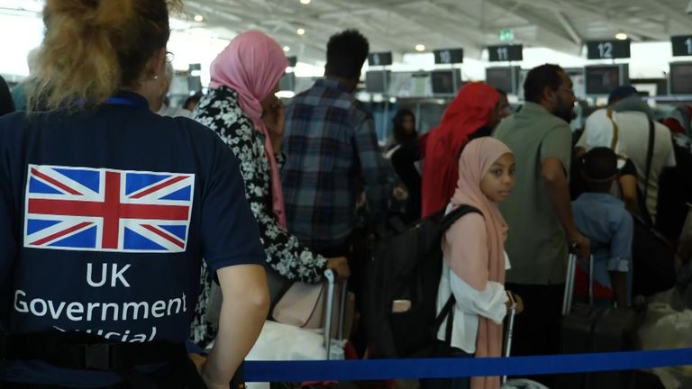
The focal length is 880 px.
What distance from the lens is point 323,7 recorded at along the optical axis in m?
9.27

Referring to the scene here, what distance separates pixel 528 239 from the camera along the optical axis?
4207 millimetres

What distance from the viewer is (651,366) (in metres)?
2.98

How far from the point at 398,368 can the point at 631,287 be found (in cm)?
249

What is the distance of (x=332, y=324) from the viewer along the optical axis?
10.7 feet

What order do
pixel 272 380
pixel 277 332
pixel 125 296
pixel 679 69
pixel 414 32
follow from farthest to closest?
pixel 414 32 > pixel 679 69 > pixel 277 332 > pixel 272 380 > pixel 125 296

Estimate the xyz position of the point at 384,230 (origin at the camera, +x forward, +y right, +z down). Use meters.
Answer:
(6.56, 0.29, 0.27)

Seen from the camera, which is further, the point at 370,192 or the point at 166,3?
the point at 370,192

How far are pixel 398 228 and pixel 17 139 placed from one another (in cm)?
202

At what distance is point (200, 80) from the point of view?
7574mm

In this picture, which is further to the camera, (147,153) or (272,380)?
(272,380)

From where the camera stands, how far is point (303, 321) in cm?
309

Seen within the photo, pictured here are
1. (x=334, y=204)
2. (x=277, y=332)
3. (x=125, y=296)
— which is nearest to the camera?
(x=125, y=296)

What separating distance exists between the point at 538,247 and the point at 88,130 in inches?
120

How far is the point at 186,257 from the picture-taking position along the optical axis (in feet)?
5.04

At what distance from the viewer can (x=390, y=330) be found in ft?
10.4

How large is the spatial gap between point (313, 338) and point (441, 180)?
1.70 m

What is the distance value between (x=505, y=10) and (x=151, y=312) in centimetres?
728

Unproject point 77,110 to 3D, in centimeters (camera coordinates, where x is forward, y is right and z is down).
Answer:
(147, -45, -14)

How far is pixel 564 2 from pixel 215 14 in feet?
10.3

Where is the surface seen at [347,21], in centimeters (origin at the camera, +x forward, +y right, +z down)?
(943, 1, -186)

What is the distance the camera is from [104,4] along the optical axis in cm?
141

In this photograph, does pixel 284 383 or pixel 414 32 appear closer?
pixel 284 383
